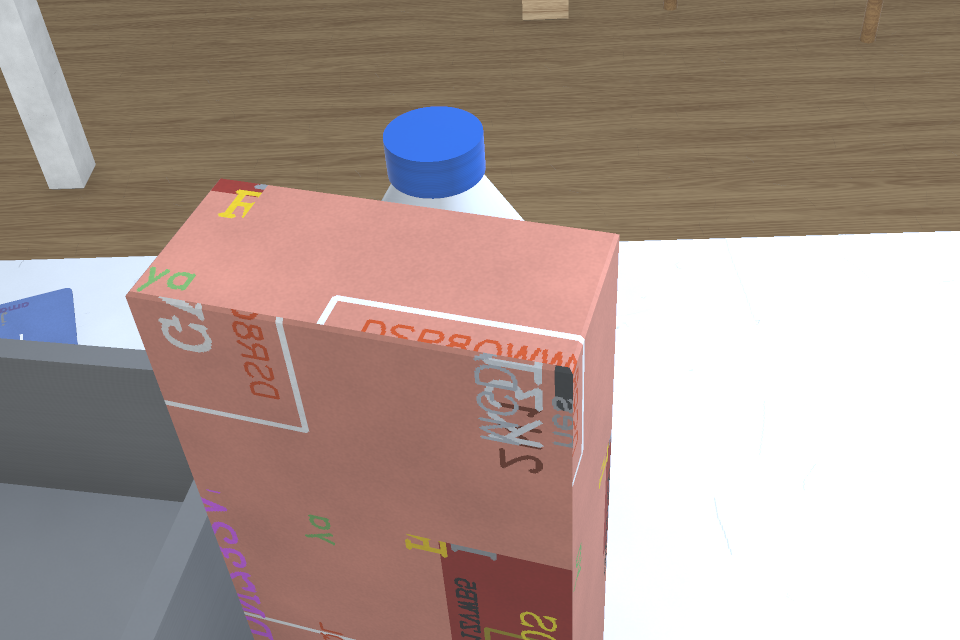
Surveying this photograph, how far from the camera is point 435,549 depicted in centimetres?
24.6

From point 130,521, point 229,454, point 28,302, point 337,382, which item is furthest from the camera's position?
point 28,302

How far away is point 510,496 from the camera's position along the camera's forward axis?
224 millimetres

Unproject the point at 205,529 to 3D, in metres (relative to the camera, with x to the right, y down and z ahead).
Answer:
(-0.079, 0.060, 0.308)

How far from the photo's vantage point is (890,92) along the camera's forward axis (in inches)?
72.47

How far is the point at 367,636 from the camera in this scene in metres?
0.284

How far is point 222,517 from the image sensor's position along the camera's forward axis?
0.870 ft

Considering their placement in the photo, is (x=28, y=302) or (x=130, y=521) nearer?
(x=130, y=521)

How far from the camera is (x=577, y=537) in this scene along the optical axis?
0.235 m

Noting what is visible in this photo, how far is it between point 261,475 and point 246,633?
0.122m

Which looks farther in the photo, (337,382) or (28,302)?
(28,302)

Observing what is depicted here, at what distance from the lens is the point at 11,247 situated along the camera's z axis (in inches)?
65.32

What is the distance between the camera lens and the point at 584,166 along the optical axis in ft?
5.679

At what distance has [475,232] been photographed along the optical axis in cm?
22.5

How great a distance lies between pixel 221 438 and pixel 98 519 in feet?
0.611

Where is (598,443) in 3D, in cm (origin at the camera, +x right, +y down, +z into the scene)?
(2.7, 2.8, 24.4)

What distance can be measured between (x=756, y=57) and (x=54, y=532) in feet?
5.842

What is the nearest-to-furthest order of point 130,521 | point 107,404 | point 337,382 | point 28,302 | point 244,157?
1. point 337,382
2. point 107,404
3. point 130,521
4. point 28,302
5. point 244,157

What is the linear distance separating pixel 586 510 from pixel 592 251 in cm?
6.2

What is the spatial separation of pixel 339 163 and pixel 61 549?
4.693 ft

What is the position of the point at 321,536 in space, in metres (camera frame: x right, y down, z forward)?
(-0.038, 0.052, 0.257)

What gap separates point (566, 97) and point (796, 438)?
1.539 metres

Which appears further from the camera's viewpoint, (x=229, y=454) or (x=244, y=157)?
(x=244, y=157)
